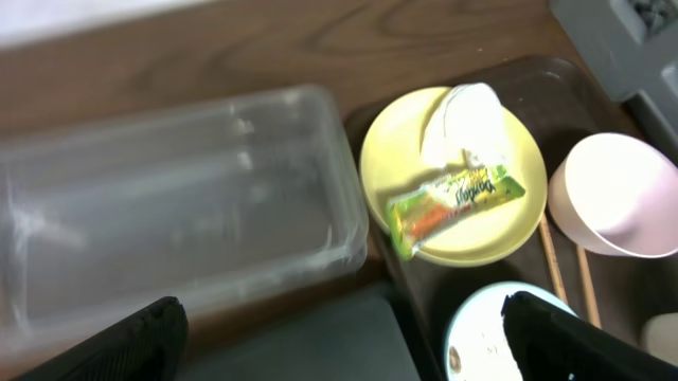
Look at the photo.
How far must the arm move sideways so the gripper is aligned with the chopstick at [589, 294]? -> 234 millimetres right
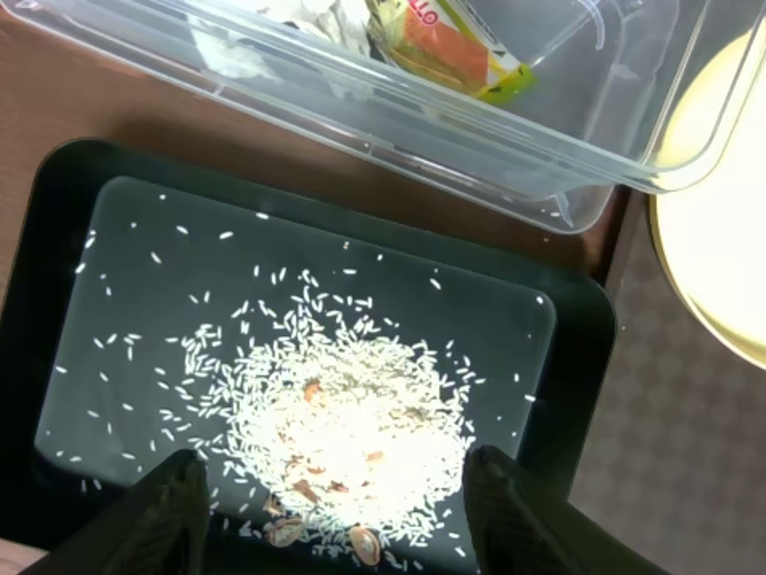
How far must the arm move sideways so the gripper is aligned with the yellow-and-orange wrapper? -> 50 millimetres right
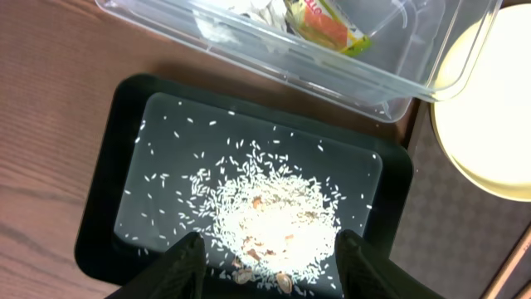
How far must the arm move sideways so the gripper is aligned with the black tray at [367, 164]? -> 102 millimetres right
